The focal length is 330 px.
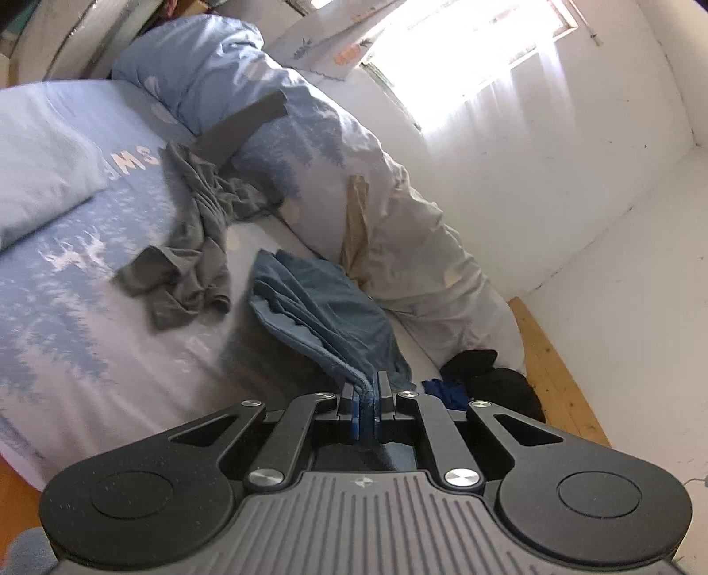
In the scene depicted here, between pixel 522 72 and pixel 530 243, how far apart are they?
89.7 centimetres

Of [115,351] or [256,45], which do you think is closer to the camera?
[115,351]

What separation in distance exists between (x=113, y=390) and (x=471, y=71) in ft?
5.37

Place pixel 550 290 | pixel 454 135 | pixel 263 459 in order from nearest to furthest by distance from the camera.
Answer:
pixel 263 459 < pixel 454 135 < pixel 550 290

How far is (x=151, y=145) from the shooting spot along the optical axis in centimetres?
50.4

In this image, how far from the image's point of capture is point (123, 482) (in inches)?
1.83

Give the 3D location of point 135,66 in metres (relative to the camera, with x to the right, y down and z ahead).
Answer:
(-0.587, -0.602, 0.514)

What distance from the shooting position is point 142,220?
40.1 cm

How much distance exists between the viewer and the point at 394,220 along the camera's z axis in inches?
34.06

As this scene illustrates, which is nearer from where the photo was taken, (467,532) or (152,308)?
(467,532)

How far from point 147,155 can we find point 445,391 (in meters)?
0.99

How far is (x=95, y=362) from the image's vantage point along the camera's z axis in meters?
0.24

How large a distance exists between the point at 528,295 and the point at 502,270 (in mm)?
245

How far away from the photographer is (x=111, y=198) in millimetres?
358

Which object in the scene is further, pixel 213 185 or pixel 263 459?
pixel 213 185

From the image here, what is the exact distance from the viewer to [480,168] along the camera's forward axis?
138.8 cm

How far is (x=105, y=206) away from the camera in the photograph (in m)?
0.34

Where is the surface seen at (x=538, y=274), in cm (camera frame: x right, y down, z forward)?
(97.5, -15.8, 169.3)

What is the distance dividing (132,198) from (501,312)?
120.0 centimetres

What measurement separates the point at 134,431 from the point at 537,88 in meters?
1.79

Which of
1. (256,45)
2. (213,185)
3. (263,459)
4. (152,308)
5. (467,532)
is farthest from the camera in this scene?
(256,45)

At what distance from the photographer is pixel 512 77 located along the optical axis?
3.776ft

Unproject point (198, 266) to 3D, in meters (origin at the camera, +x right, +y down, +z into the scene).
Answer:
(-0.225, -0.048, 0.403)
